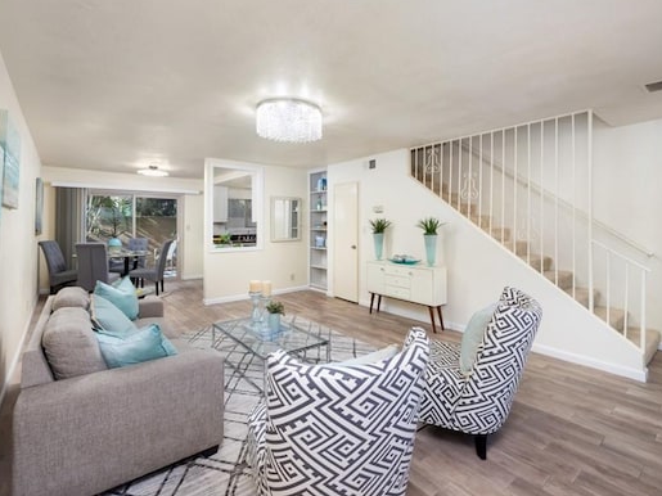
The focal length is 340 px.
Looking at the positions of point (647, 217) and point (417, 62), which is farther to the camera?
point (647, 217)

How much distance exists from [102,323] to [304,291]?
15.3 ft

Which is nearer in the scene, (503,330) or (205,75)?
(503,330)

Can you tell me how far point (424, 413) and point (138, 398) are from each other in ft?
5.05

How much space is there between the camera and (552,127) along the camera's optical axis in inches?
158

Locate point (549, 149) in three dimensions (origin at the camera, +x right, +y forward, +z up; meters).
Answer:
(2.70, 4.08, 1.21)

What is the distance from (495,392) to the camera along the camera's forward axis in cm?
184

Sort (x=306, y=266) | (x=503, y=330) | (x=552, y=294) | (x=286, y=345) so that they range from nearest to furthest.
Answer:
1. (x=503, y=330)
2. (x=286, y=345)
3. (x=552, y=294)
4. (x=306, y=266)

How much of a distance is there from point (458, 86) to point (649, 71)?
51.5 inches

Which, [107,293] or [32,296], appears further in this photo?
[32,296]

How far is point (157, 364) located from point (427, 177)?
4.17 meters

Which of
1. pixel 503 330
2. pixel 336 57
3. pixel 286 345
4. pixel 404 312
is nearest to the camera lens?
pixel 503 330

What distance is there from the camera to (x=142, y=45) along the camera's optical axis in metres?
2.14

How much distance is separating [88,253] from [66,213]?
100 inches

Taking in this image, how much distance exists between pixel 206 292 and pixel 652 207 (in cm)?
598

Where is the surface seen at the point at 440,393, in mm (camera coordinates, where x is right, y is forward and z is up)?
(638, 1963, -846)

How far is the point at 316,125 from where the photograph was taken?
3.12m

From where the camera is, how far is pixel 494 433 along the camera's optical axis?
84.2 inches

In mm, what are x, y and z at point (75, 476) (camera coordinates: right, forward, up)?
(-1126, 1588, -1009)

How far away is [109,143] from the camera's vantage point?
469cm

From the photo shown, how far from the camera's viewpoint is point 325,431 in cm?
111

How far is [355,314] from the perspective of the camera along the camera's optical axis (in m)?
5.05

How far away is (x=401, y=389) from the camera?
114 centimetres
